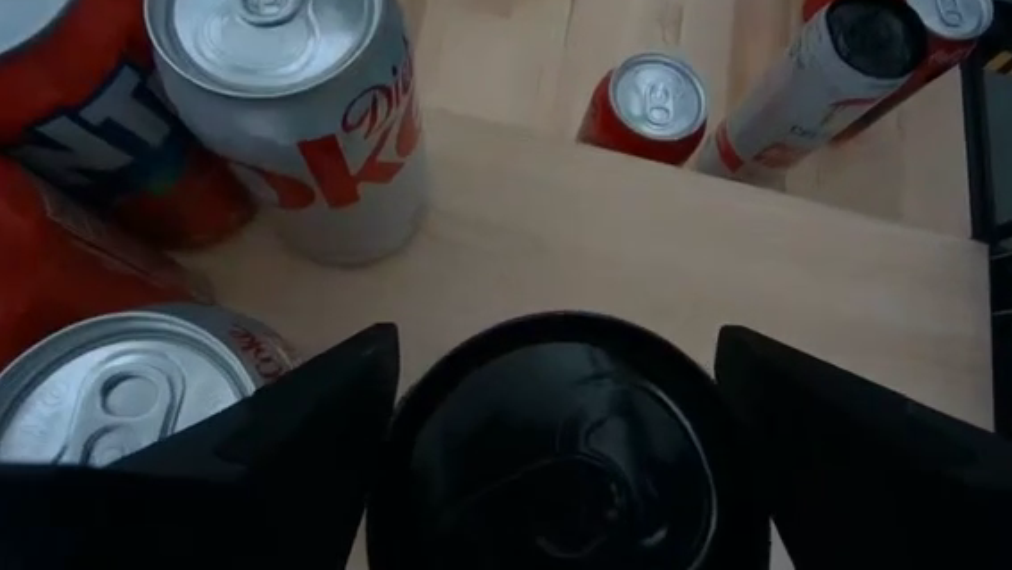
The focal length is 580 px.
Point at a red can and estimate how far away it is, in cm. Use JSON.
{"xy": [647, 113], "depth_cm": 30.3}
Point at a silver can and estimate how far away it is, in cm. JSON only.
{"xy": [857, 50], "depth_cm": 28.9}
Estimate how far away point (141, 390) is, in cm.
10.4
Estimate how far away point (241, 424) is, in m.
0.066
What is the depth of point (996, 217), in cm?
44.2
